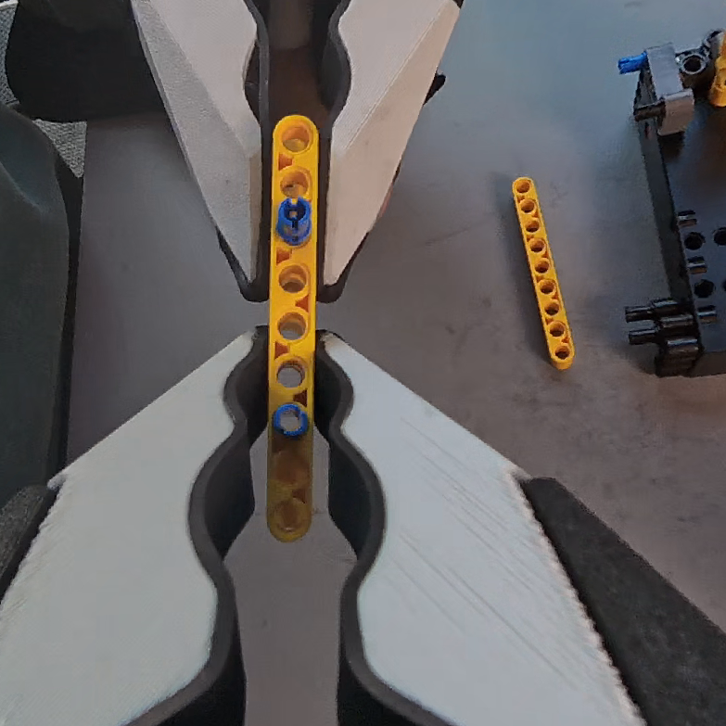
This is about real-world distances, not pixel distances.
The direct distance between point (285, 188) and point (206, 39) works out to 4 cm.
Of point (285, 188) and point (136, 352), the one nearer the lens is point (285, 188).
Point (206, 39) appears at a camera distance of 15 cm.
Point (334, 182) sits 14 cm from the camera.
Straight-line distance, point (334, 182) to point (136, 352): 19 cm.
